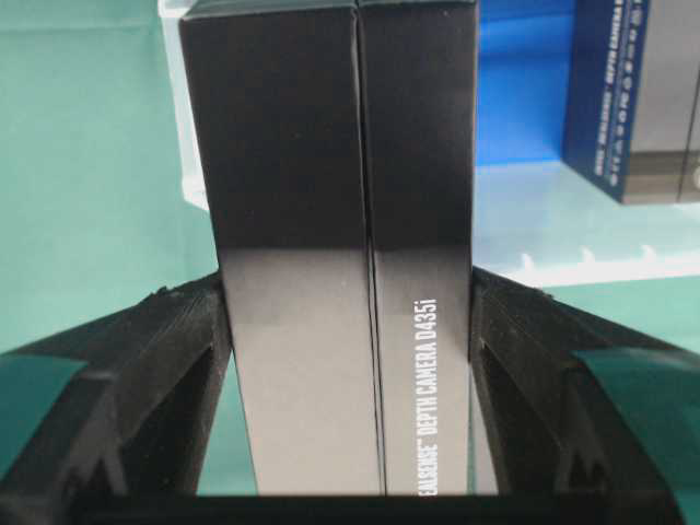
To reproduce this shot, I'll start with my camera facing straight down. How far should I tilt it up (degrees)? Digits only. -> 23
